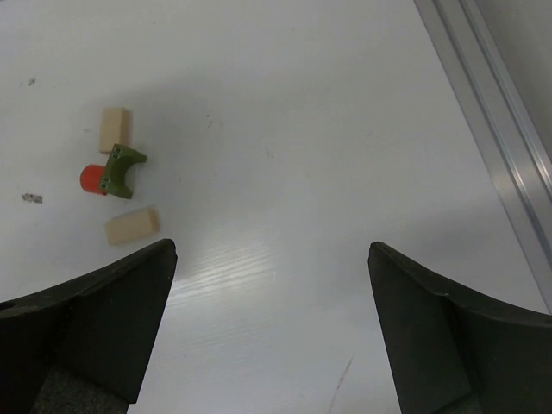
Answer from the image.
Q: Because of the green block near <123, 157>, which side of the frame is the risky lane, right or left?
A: Left.
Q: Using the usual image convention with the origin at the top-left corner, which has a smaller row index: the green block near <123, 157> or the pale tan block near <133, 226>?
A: The green block.
